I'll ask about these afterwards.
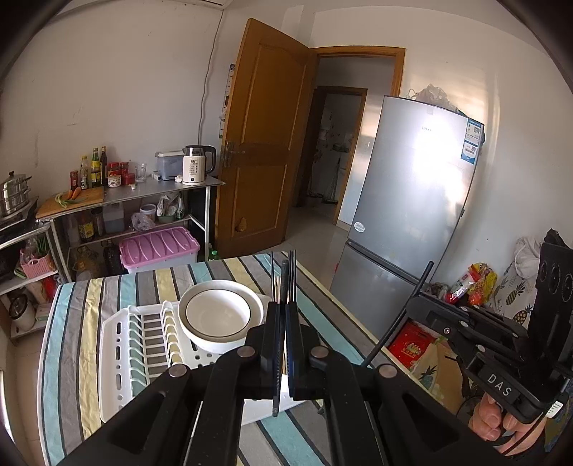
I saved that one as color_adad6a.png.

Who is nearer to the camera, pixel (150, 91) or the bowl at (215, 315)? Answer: bowl at (215, 315)
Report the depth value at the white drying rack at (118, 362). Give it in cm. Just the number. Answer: 28
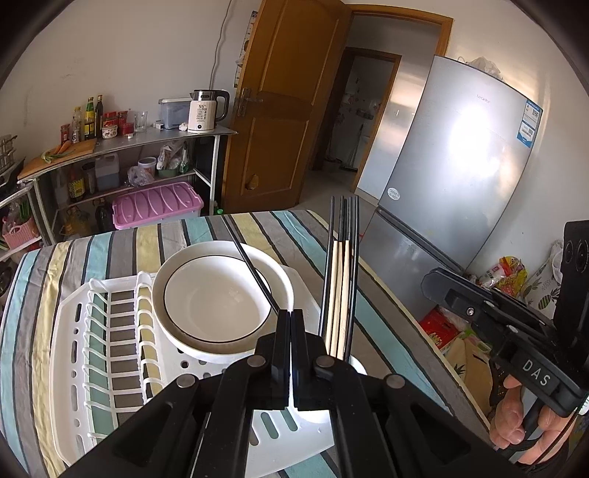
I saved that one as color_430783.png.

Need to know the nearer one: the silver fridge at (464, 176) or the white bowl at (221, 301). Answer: white bowl
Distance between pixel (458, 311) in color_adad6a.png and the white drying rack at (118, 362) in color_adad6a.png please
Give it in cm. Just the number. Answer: 49
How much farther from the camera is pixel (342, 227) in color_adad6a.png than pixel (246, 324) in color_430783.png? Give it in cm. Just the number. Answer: 285
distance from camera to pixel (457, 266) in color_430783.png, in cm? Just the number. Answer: 74
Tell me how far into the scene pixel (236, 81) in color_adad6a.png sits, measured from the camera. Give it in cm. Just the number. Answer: 110
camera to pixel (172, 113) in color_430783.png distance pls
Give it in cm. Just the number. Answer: 96
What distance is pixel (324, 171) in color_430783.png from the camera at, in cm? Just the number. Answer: 326
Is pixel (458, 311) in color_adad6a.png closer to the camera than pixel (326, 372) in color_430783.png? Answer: No
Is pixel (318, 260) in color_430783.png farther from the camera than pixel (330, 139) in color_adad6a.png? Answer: No
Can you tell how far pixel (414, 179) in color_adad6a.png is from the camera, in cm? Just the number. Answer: 79
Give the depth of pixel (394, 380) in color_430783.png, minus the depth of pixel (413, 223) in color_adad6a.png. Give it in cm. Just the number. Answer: -78
